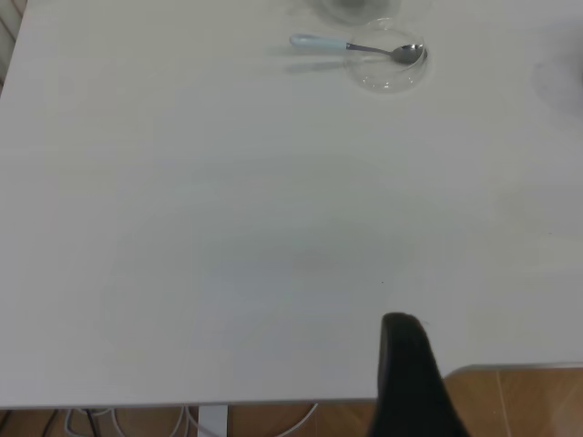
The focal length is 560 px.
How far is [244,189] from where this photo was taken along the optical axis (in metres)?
0.516

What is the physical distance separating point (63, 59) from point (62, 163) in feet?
0.425

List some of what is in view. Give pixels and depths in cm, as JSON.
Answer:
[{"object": "spoon", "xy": [345, 44], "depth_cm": 59.1}]

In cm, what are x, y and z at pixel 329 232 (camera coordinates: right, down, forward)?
(2.8, 0.7, 49.5)

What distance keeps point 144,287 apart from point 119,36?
0.290m

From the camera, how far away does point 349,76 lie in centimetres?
57.4

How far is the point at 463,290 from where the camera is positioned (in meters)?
0.468

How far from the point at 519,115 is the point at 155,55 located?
0.374 m

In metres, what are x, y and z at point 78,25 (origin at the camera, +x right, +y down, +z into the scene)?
(-0.236, -0.216, 0.608)

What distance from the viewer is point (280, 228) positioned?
1.632 feet

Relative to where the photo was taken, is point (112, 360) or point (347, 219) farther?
point (347, 219)

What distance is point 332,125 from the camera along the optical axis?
547mm

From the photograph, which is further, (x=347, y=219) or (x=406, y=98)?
(x=406, y=98)

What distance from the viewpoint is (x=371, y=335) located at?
1.483ft

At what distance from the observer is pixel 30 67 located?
58.3 cm

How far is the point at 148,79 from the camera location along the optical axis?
0.575 m

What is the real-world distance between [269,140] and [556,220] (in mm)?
270

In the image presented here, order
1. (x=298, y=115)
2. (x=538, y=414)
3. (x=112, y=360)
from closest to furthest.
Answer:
(x=112, y=360) → (x=298, y=115) → (x=538, y=414)
